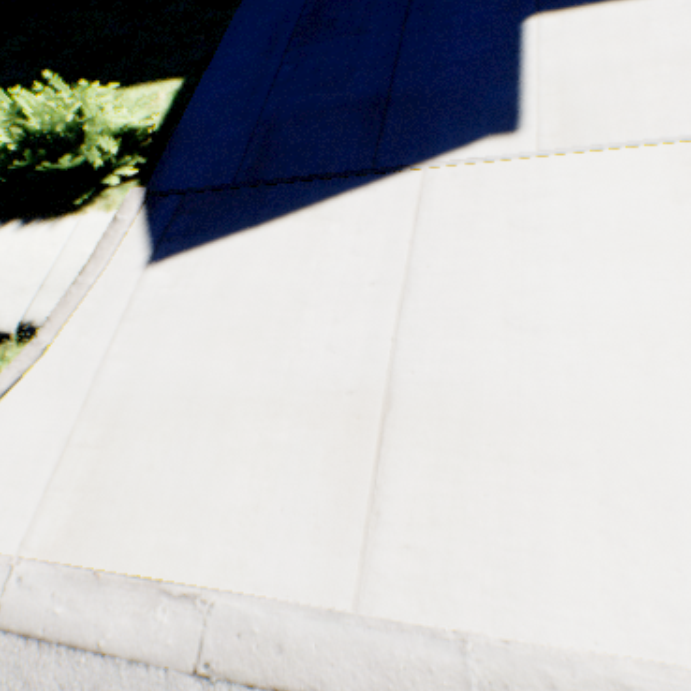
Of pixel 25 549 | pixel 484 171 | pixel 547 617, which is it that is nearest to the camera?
pixel 547 617

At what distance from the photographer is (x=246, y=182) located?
5.07m

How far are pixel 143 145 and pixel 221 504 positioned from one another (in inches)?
160

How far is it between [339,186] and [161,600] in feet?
10.3

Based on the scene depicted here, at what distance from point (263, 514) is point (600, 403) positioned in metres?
1.87

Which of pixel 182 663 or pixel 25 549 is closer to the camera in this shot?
pixel 182 663

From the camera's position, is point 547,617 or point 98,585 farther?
point 98,585

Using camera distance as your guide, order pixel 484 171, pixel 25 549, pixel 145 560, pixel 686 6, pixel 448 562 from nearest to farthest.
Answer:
1. pixel 448 562
2. pixel 145 560
3. pixel 25 549
4. pixel 484 171
5. pixel 686 6

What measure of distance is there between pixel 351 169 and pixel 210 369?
2.02m

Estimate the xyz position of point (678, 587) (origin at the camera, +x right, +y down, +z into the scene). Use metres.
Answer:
(1.41, 1.02, 2.55)

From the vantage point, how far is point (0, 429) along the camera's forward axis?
13.8ft

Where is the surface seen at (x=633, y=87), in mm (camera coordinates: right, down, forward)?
(2149, -1930, 4396)

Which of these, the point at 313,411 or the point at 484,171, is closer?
the point at 313,411

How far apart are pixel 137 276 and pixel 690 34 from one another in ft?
15.3

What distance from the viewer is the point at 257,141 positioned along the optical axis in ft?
17.7

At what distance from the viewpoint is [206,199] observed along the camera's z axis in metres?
5.11

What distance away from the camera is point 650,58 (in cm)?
452

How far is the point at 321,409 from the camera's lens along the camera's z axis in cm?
353

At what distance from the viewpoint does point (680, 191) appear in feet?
12.2

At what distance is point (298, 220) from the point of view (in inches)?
181

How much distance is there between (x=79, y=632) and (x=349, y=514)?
157 cm

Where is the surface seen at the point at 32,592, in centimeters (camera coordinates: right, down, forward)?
(-177, 140, 345)

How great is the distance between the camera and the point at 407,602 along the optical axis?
9.33ft
